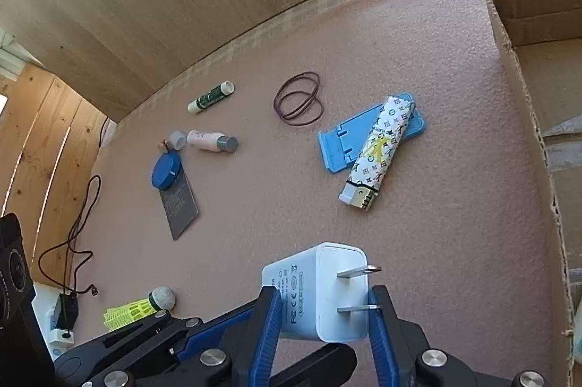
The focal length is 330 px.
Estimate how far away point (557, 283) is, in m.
0.113
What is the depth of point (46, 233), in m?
0.490
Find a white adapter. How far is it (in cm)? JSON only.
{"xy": [321, 295], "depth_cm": 11.0}
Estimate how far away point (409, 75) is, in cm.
23.3
